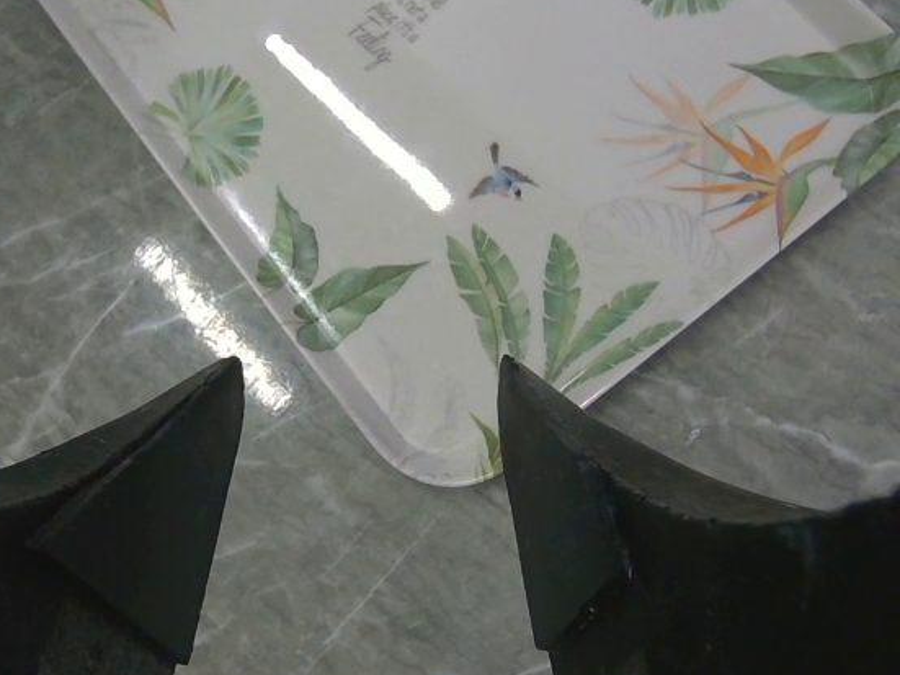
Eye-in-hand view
hand lateral shift for the tray at pixel x=472, y=136 ... right 46 millimeters
the tray at pixel x=472, y=136 distance from viewpoint ... 327 millimeters
